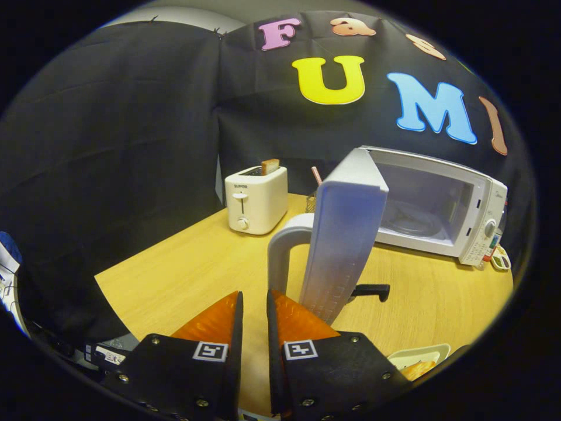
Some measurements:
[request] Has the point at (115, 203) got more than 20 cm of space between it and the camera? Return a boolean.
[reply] true
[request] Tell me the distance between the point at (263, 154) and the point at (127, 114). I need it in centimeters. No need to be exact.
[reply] I get 63 cm.
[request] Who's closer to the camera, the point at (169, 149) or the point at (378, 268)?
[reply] The point at (378, 268) sits closer.
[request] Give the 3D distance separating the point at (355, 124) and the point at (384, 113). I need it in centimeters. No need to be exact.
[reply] It's about 14 cm.
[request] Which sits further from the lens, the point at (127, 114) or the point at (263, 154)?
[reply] The more distant is the point at (263, 154).
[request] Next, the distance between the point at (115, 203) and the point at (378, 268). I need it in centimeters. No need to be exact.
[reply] My estimate is 84 cm.
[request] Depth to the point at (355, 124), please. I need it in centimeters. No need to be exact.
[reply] That's 62 cm.
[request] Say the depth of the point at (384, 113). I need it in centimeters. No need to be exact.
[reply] That's 54 cm.
